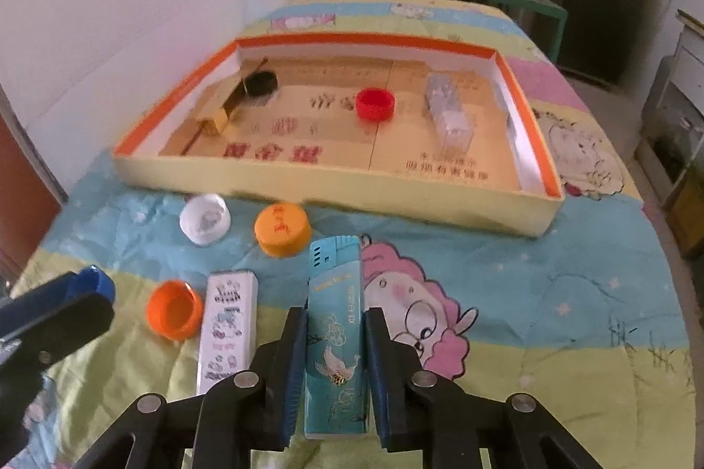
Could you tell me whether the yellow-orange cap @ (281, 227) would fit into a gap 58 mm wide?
Yep.
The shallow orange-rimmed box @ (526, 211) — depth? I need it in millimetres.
151 mm.
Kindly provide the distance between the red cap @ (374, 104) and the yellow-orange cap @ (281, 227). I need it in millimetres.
137 mm.
